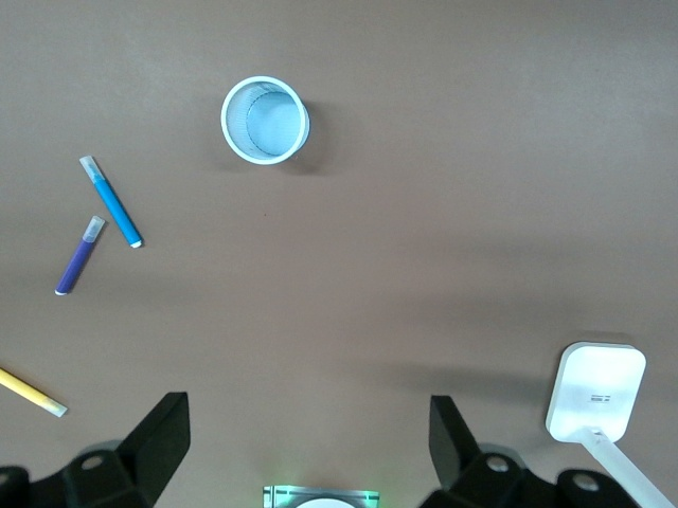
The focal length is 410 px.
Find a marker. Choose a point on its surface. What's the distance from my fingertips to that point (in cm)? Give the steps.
Where the fingertips would meet: at (314, 404), depth ≈ 16.4 cm
Marker: at (111, 201), depth ≈ 54.6 cm
Ahead = object depth − fingertip depth = 54.6 − 16.4 = 38.2 cm
Right of the fingertips ≈ -29.8 cm
Down from the fingertips ≈ -13.2 cm
Distance = √(ahead² + right² + down²) = √(38.2² + (-29.8)² + (-13.2)²) = 50.2 cm
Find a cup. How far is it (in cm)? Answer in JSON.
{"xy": [265, 115], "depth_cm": 51.7}
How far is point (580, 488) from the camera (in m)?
0.094
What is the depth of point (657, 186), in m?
0.545
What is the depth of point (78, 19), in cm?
49.4
